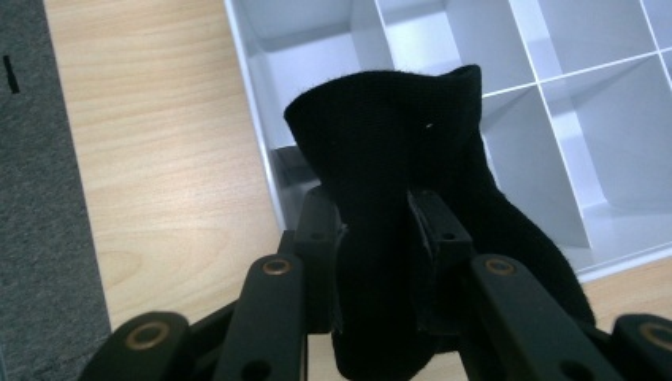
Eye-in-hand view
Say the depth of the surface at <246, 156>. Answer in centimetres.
19.8cm
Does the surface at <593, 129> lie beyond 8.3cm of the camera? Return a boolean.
True
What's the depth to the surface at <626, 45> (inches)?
6.8in
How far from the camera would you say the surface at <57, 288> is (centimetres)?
88.7cm
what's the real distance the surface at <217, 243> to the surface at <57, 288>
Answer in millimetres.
982mm
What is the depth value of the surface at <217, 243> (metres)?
0.192m
